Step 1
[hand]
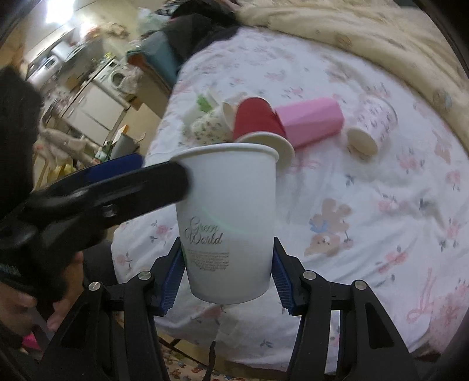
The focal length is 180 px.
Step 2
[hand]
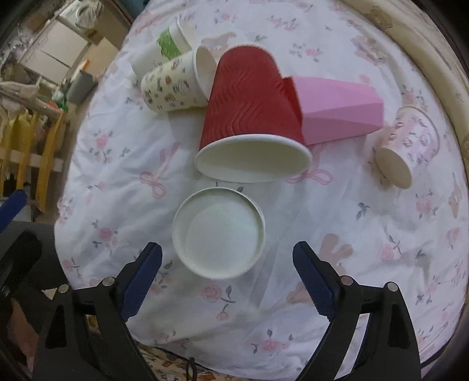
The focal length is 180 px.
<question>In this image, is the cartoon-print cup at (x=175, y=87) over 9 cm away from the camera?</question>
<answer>Yes.</answer>
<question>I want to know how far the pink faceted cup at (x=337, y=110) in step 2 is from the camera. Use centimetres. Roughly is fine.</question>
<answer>12</answer>
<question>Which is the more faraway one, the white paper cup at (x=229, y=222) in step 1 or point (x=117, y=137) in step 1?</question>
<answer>point (x=117, y=137) in step 1</answer>
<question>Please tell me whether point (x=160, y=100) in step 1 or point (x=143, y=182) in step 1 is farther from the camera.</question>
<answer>point (x=160, y=100) in step 1</answer>
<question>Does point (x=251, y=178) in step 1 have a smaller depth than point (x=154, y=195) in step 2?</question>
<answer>Yes.</answer>
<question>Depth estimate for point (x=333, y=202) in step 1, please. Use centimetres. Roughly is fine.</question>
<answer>20</answer>
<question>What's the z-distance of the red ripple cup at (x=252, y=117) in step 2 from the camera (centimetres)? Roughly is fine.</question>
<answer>10</answer>
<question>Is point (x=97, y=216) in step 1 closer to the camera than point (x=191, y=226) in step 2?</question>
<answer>Yes.</answer>
